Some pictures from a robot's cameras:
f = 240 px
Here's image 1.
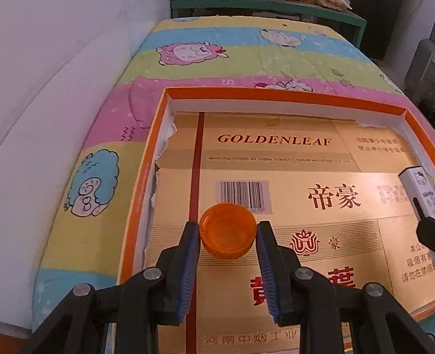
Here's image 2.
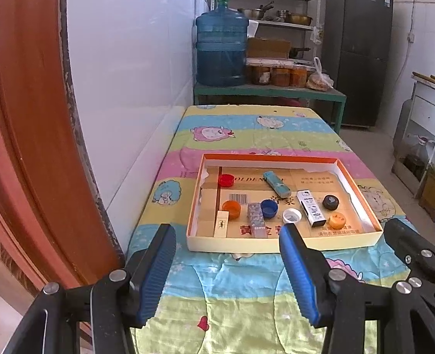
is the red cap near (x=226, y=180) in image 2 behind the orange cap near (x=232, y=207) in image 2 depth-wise yes
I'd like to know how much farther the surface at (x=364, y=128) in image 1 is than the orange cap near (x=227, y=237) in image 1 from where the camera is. around 12.2 cm
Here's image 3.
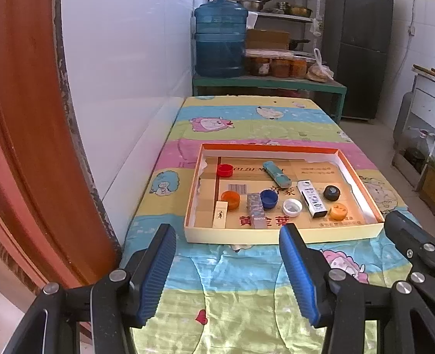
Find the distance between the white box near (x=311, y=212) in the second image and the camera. around 36.8 cm
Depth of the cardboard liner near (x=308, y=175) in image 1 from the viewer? around 18.9 cm
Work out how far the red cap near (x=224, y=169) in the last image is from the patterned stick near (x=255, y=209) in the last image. around 12.8 cm
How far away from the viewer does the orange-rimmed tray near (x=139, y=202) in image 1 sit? around 15.2 cm
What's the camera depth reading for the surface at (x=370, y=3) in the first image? around 121.9 cm
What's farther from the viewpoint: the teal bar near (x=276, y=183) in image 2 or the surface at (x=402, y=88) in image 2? the surface at (x=402, y=88) in image 2
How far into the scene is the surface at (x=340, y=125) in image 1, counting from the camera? around 24.0 cm
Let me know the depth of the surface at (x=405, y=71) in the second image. around 156.7 cm
